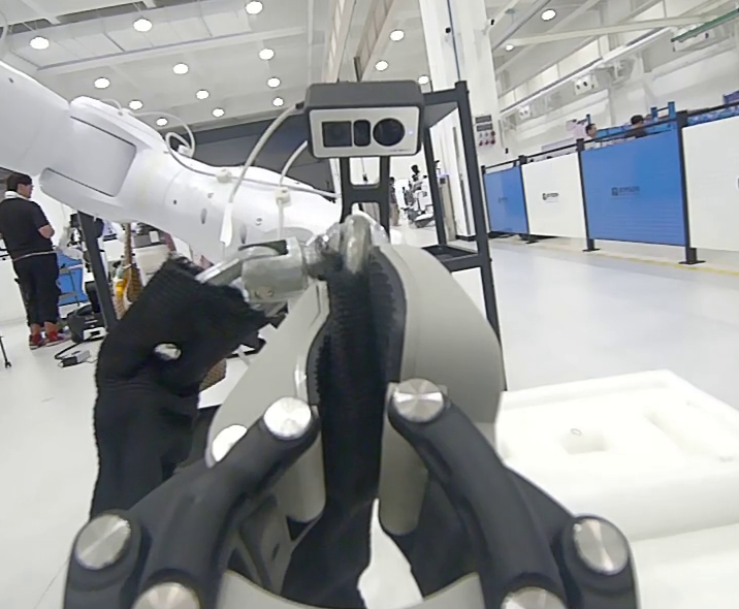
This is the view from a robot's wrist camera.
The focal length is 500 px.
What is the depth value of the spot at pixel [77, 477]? approx. 1963 millimeters
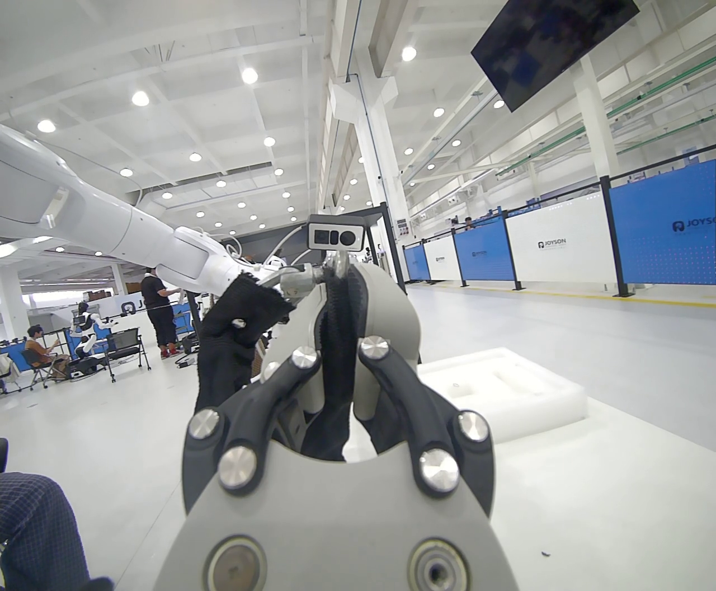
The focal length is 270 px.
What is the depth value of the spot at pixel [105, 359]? approx. 3856 millimeters
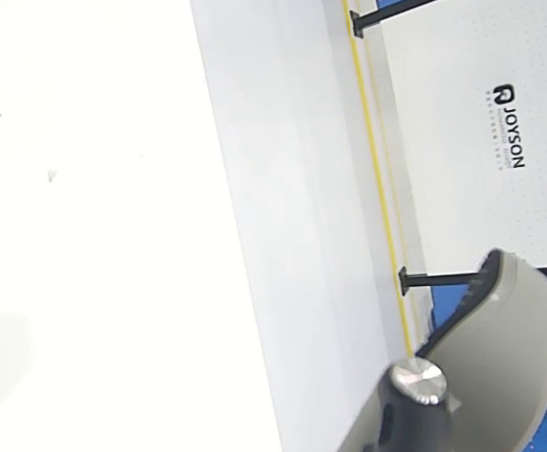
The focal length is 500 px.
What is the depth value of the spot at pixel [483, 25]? approx. 2511 millimeters
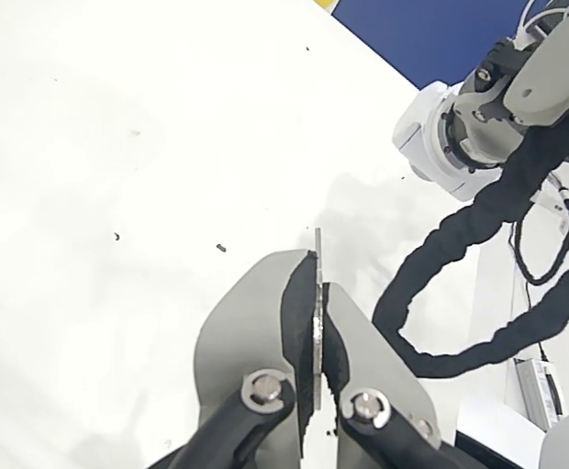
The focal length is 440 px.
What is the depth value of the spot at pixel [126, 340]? approx. 319 millimeters
